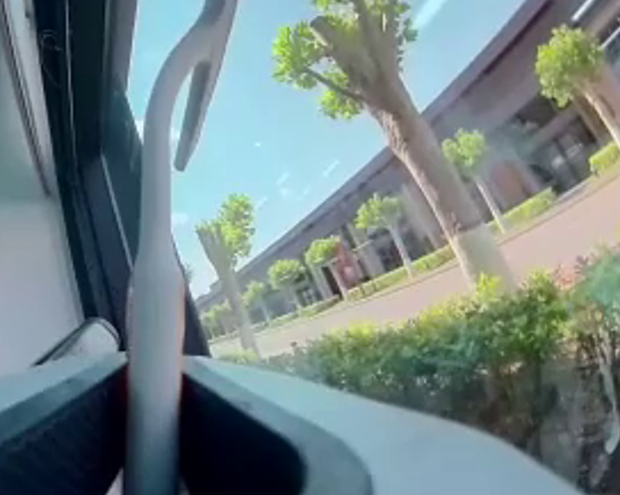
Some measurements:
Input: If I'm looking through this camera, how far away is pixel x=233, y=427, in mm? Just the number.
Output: 82
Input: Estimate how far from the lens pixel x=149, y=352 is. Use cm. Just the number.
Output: 9.0
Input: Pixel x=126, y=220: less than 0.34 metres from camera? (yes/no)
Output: no
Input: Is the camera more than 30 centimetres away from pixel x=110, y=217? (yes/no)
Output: yes
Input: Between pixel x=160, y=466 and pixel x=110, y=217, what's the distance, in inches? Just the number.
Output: 25.6
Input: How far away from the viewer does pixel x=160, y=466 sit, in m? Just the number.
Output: 0.083
